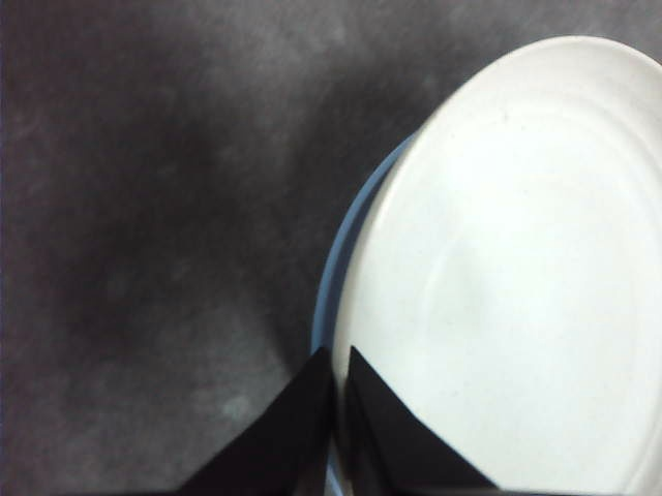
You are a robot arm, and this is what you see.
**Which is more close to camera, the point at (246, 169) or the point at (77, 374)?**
The point at (77, 374).

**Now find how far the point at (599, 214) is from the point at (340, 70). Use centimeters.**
11.8 cm.

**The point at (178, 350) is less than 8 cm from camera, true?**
No.

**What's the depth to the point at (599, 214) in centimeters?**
18.2 cm.

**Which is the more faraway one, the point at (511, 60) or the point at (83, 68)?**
The point at (83, 68).

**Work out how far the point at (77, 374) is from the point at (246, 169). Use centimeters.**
8.9 cm.

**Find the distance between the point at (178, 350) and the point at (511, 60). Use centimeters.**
13.7 cm.

